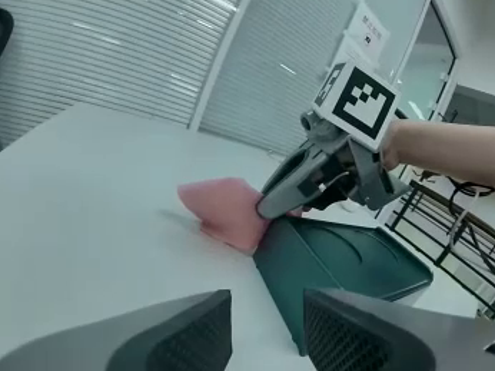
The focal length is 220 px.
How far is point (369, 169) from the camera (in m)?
0.21
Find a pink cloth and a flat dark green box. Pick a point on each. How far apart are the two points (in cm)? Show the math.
Pink cloth: at (226, 208), depth ≈ 26.2 cm
Flat dark green box: at (356, 257), depth ≈ 25.3 cm
Offset in the image plane ≈ 17.4 cm
Depth offset = 26.2 - 25.3 = 0.9 cm
Straight-line distance = √(offset in the image plane² + depth offset²) = √(17.4² + 0.9²) = 17.4 cm
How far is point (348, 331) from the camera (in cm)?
6.7
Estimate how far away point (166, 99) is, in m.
0.76
